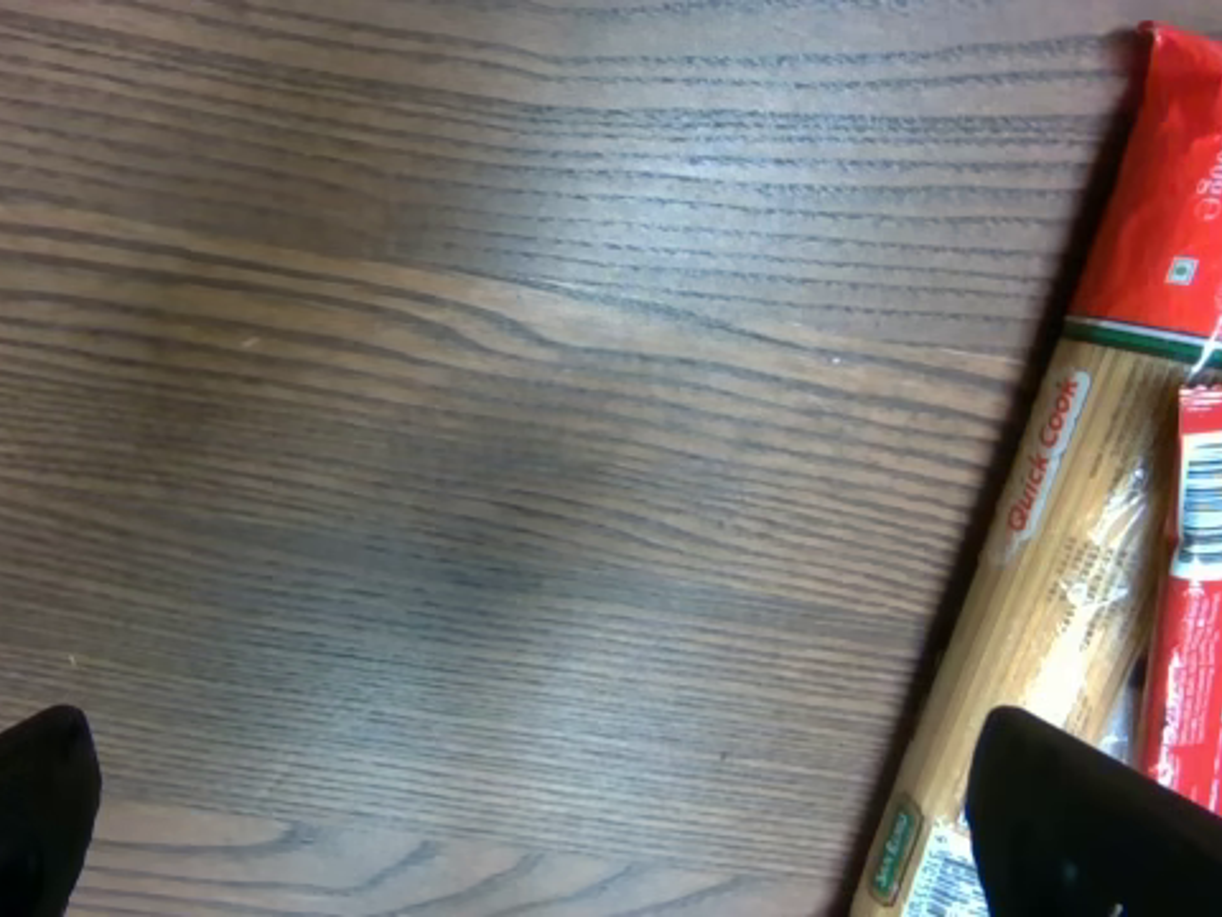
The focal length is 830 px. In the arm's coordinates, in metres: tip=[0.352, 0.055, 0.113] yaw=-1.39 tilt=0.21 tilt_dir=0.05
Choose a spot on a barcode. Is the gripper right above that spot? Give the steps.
Barcode: pixel (1220, 457)
Where the gripper would land: (503, 476)
Offset right in the picture ≈ 0.150 m
Offset up in the picture ≈ 0.016 m
Picture right, in the arm's axes = (cos(yaw), sin(yaw)) = (cos(-1.39), sin(-1.39)) = (0.180, -0.984)
Picture up, in the arm's axes = (-sin(yaw), cos(yaw)) = (0.984, 0.180)
Move = offset right × picture right + offset up × picture up = 0.150 × (0.180, -0.984) + 0.016 × (0.984, 0.180) = (0.043, -0.145) m
New position = tip + move = (0.352, 0.055) + (0.043, -0.145) = (0.395, -0.090) m
Length of the move = √(0.043² + (-0.145)²) = 0.151 m
Lined up (within 0.02 m)? 0.151 ≥ 0.02, so no
